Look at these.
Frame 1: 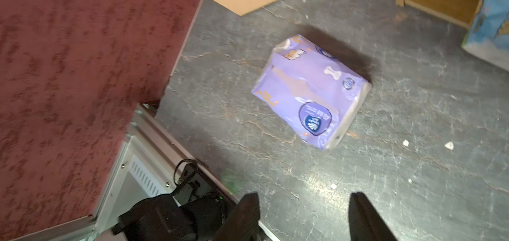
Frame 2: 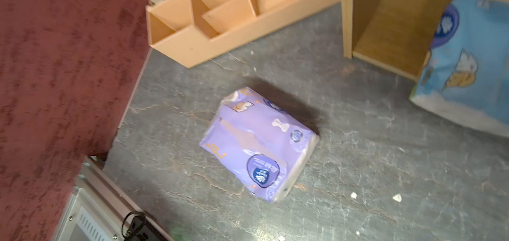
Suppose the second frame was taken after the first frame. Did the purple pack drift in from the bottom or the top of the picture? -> The top.
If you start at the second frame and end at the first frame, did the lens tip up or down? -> Down.
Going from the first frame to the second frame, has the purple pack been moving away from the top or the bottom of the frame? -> The top.
